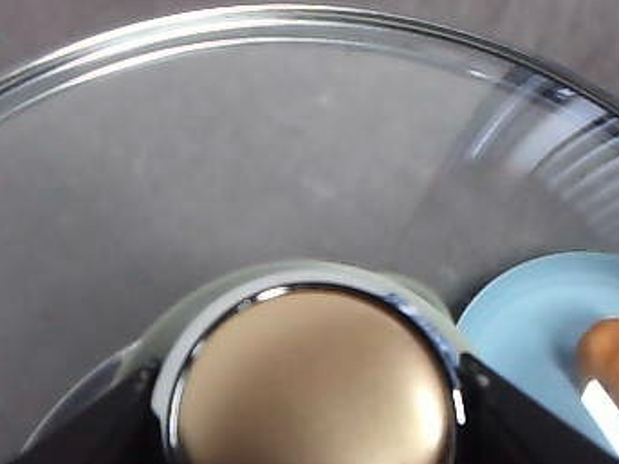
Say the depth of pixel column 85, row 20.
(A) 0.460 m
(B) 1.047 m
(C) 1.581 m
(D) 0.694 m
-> (D)
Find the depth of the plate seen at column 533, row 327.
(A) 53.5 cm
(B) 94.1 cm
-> (A)
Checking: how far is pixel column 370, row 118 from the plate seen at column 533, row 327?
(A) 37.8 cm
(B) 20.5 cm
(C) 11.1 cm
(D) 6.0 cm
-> (B)
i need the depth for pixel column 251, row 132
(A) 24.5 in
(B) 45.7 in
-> (A)
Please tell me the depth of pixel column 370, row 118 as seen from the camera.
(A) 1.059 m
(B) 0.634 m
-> (B)
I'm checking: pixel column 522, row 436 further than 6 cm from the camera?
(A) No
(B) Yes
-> (B)
